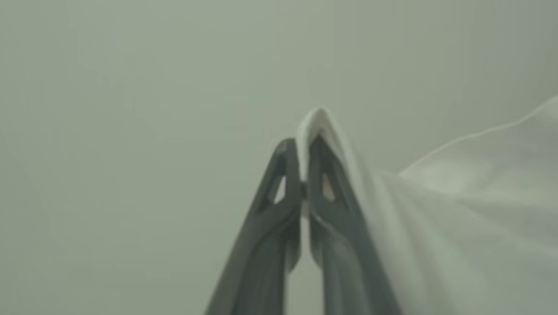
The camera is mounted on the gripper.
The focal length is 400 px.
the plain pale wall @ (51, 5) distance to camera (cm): 44
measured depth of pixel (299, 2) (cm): 42
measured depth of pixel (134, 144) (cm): 44
